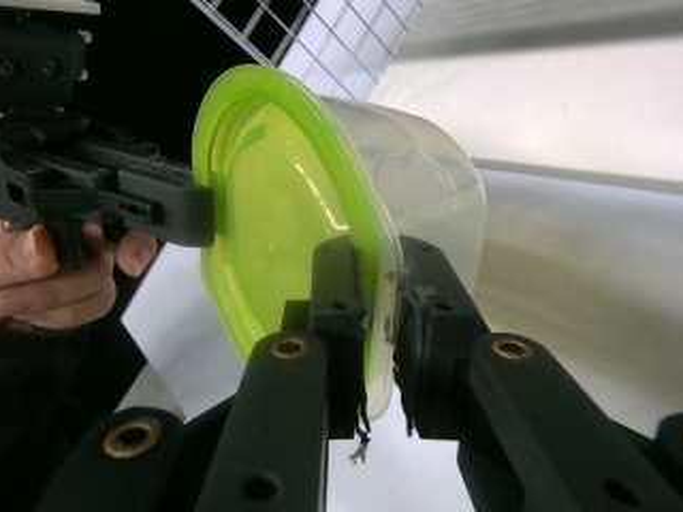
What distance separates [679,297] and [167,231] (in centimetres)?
20.5

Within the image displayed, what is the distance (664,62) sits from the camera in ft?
0.73

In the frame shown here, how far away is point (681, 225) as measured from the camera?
0.657 feet

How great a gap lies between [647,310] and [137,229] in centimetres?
20.9

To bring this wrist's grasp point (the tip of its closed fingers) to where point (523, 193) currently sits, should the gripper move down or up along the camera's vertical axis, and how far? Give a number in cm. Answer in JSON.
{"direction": "up", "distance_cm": 4.1}

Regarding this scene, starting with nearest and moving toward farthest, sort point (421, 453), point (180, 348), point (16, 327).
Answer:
1. point (421, 453)
2. point (16, 327)
3. point (180, 348)

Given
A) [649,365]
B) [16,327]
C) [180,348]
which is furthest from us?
[180,348]

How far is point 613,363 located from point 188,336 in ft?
1.11

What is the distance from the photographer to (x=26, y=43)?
0.650 feet

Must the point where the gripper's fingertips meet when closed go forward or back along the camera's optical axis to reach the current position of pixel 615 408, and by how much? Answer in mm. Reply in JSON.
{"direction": "forward", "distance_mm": 74}

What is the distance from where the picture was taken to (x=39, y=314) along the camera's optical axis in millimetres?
235

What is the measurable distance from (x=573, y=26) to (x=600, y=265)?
14.8 centimetres

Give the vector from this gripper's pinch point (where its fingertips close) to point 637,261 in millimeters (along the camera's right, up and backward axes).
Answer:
(124, 4, -93)

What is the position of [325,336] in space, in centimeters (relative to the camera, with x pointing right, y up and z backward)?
(-0.3, -1.3, -7.6)

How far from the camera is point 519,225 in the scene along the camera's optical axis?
0.25 m

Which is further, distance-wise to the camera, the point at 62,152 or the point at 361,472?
the point at 361,472

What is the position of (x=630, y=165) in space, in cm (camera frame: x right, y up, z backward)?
(13.1, 4.1, -21.3)

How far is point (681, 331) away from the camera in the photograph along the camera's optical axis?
0.18m

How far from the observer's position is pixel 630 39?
0.790ft

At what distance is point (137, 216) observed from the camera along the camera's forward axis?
0.17 metres

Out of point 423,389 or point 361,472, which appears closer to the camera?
point 423,389

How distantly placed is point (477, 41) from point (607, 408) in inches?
9.70

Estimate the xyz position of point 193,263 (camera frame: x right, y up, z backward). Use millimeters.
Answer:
(-153, -8, -474)

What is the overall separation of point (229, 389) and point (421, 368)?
0.30m

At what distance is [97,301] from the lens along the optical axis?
25.0cm

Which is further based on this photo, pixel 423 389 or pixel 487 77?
pixel 487 77

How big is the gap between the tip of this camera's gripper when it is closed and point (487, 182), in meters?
0.19
